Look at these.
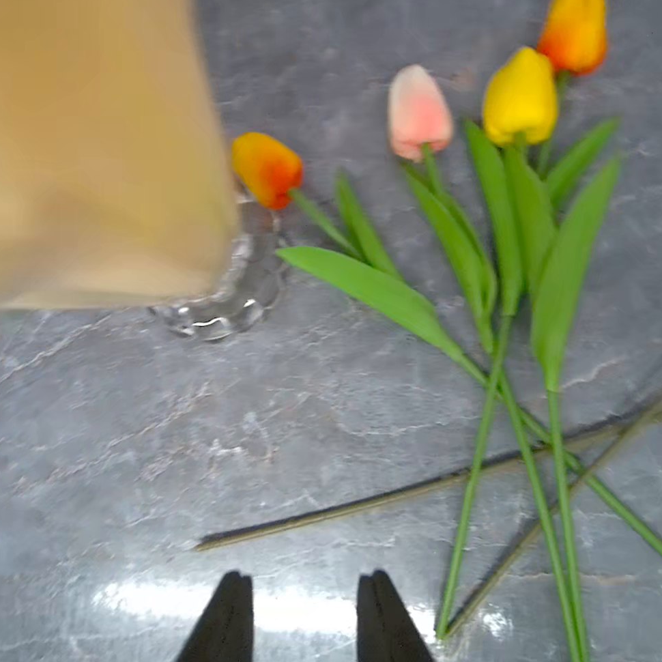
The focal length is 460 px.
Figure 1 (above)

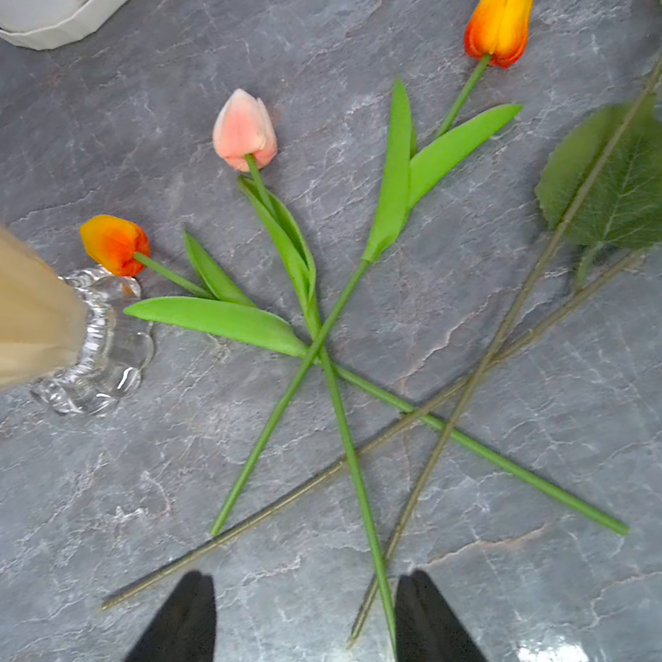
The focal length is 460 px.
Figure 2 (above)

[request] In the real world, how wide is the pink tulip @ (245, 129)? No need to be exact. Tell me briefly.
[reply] 39 mm or so.
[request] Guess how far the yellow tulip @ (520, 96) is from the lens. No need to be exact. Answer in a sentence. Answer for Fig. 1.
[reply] It's 236 mm away.
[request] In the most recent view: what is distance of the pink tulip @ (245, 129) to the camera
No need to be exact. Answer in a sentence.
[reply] That's 266 mm.
